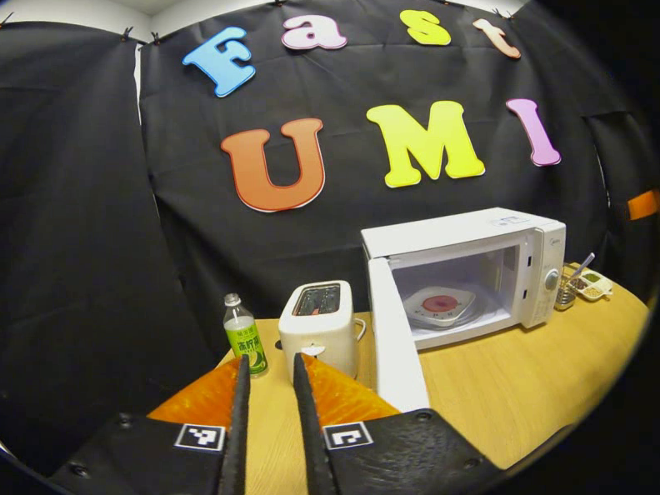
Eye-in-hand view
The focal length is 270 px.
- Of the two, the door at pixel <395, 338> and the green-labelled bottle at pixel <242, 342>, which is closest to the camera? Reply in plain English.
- Looking at the door at pixel <395, 338> and the green-labelled bottle at pixel <242, 342>, the camera sits closer to the door.
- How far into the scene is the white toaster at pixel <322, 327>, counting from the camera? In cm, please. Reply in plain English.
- In camera coordinates, the white toaster at pixel <322, 327> has a depth of 37.6 cm.
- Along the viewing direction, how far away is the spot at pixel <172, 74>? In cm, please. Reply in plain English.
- Measured from the camera, the spot at pixel <172, 74> is 60.1 cm away.
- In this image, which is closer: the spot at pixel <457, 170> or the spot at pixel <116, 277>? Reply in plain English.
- Out of the spot at pixel <457, 170> and the spot at pixel <116, 277>, closest to the camera is the spot at pixel <116, 277>.
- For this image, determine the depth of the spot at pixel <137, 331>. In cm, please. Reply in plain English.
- The z-distance from the camera to the spot at pixel <137, 331> is 55.4 cm.
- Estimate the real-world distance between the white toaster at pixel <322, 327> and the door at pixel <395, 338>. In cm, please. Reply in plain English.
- Measured point to point, the white toaster at pixel <322, 327> and the door at pixel <395, 338> are 19.3 cm apart.
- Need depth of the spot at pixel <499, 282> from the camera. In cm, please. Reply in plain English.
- Along the camera's viewing axis, the spot at pixel <499, 282> is 49.2 cm out.
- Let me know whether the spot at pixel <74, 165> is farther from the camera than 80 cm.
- no
